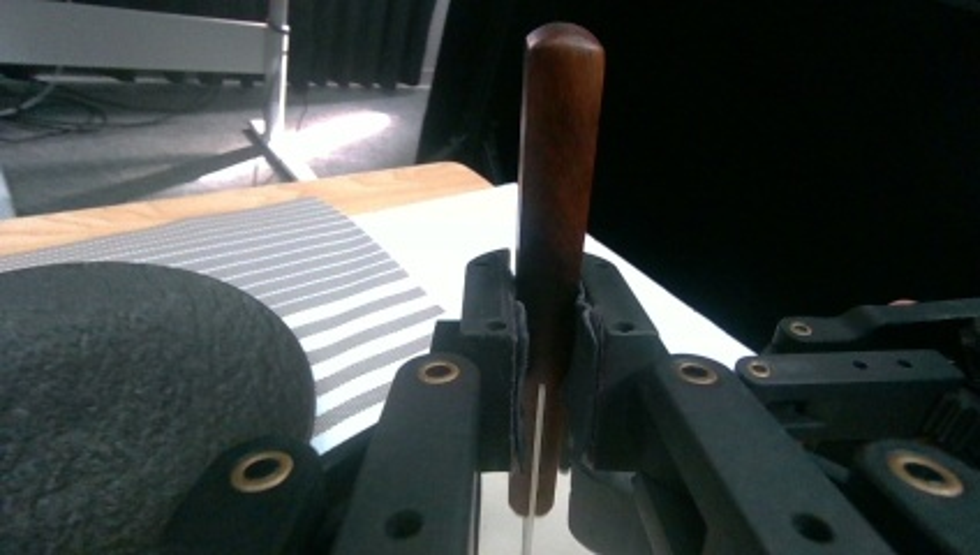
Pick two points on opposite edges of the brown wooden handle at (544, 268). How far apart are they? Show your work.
Actual size: about 1.1 cm
Endpoints: (515, 267), (578, 271)
Apparent size = sqrt((578 - 515)^2 + (271 - 267)^2) = 63 px
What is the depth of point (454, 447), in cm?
5.8
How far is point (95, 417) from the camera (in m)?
0.239
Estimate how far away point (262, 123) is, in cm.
183.9
